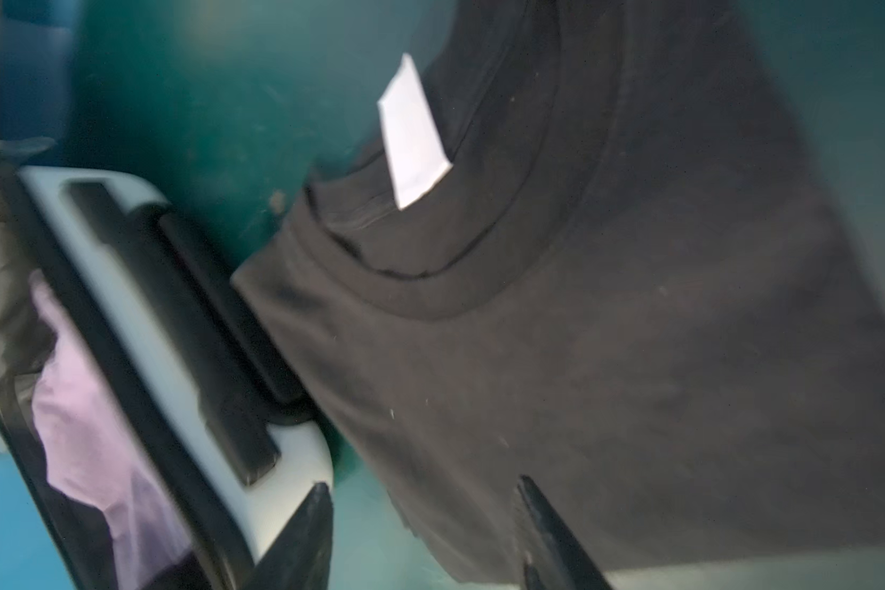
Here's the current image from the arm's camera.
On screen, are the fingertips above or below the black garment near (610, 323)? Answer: Below.
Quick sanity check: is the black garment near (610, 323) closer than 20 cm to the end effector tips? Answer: Yes.
